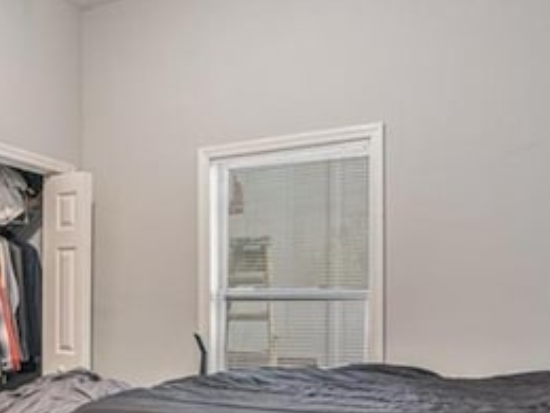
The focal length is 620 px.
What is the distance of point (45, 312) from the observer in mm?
3481

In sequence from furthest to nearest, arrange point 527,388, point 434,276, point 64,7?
1. point 64,7
2. point 434,276
3. point 527,388

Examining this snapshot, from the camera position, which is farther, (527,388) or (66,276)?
(66,276)

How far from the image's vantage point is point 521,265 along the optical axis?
2.85 meters

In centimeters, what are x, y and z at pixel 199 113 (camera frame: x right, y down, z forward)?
(-45, -51, 361)

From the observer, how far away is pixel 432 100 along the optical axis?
3.12 meters

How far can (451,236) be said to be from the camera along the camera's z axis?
2.99 m

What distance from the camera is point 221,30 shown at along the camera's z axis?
3627mm

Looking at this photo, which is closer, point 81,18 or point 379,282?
point 379,282

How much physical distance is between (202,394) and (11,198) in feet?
6.87

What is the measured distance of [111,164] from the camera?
380cm

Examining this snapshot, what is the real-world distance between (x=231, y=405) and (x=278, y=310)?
163 cm

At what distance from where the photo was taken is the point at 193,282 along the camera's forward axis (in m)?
3.47

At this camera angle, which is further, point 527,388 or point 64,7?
point 64,7

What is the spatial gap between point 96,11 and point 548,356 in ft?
10.5

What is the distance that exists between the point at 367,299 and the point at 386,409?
1.37 metres

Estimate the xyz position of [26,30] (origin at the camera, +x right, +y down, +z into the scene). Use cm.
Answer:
(-142, -98, 352)

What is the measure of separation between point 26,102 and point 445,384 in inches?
104

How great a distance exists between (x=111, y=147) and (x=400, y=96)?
1731mm

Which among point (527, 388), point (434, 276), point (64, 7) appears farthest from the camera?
point (64, 7)

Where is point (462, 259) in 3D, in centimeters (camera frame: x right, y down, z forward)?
(83, 26, 295)

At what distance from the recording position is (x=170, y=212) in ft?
11.8

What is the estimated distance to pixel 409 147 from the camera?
10.3 ft
